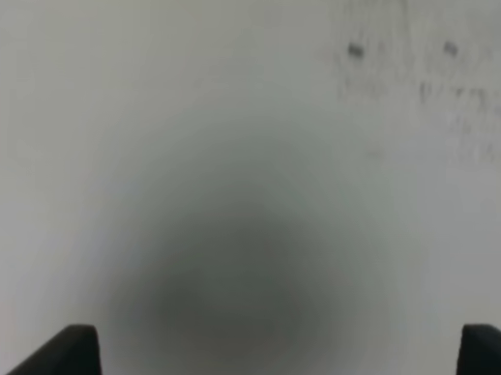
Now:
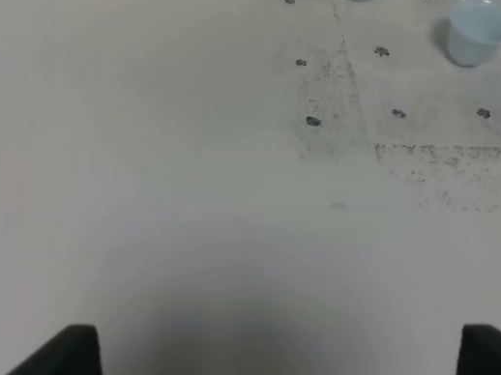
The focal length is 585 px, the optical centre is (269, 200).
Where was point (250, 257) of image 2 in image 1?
[277, 201]
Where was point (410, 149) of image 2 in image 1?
[459, 92]
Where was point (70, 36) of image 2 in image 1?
out of view
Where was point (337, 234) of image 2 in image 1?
[370, 182]
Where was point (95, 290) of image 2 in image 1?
[111, 223]
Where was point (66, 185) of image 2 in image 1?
[82, 103]
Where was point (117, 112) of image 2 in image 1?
[140, 22]
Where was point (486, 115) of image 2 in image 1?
out of view
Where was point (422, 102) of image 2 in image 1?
[477, 38]
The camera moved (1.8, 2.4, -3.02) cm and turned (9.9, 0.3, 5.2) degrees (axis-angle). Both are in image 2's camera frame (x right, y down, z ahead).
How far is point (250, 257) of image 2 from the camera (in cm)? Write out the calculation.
In image 1: (277, 201)
Lens distortion: small
Corrected for the turn = (277, 201) rotated by (-9.9, -0.3, -5.2) degrees = (279, 302)
Shift in y = 302 - 257 = 45 px
Pixels from centre = 302 - 200 = 102 px
Depth = (focal length * move down - pixels from centre * move ahead) / shift = (585 * 2.4 - 102 * (-3.02)) / 45 = (1404 - (-308.04)) / 45 = 1712.04 / 45 = 38.0 cm
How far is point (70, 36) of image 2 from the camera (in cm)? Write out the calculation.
In image 1: out of view, so can't triangulate
Depth by eye: about 46.9 cm
